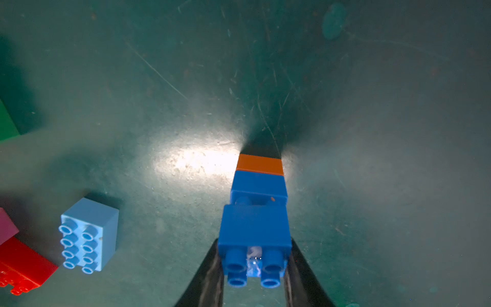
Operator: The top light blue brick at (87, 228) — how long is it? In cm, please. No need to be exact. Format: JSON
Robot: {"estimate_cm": 7}
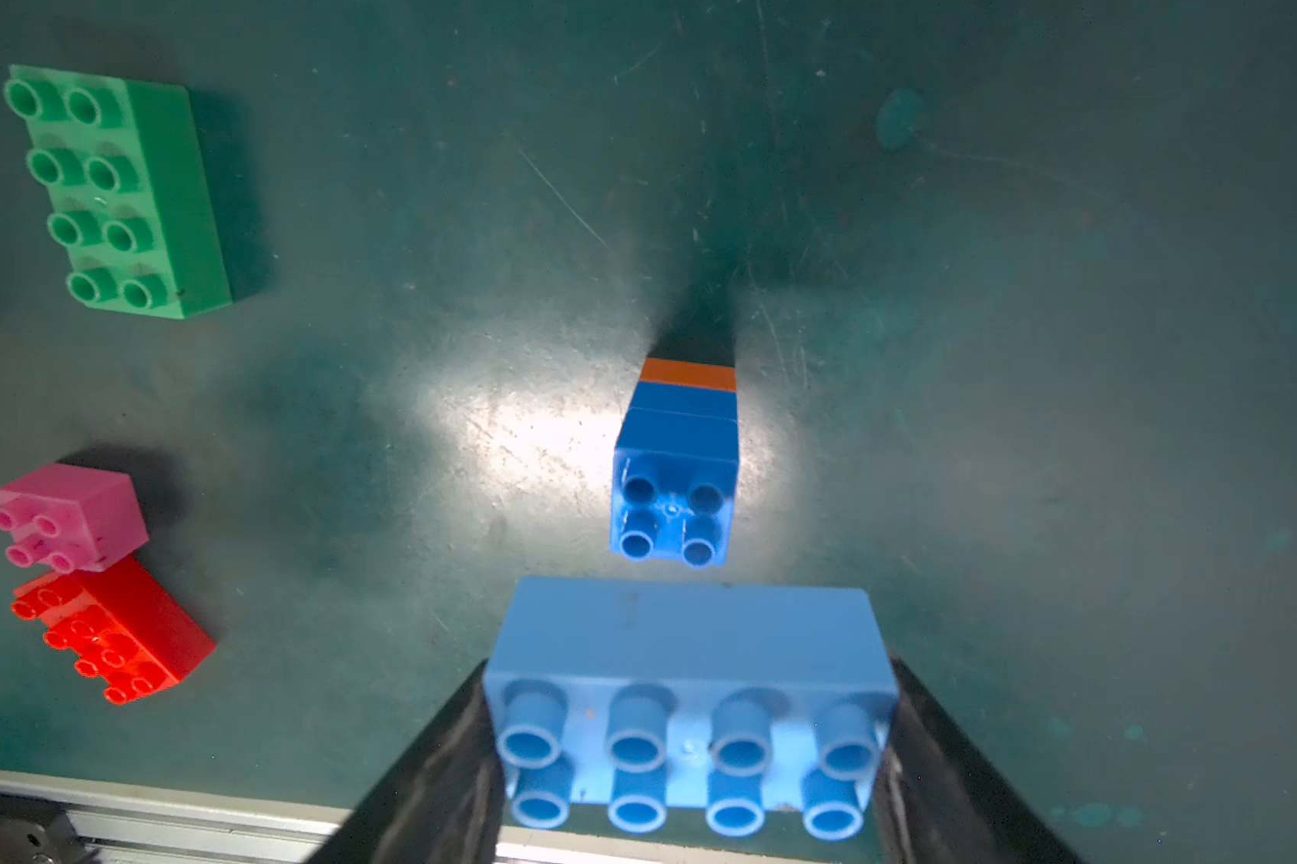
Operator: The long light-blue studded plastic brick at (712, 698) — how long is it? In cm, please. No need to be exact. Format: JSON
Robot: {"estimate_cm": 6}
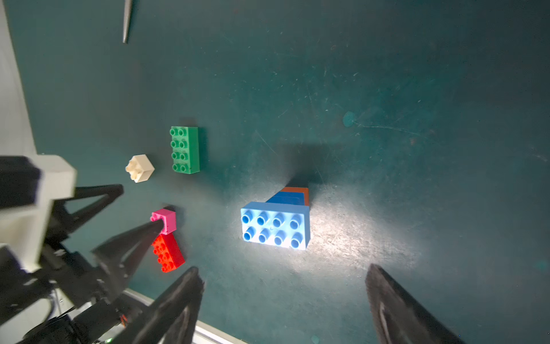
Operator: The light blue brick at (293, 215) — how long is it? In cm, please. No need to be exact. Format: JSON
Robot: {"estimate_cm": 6}
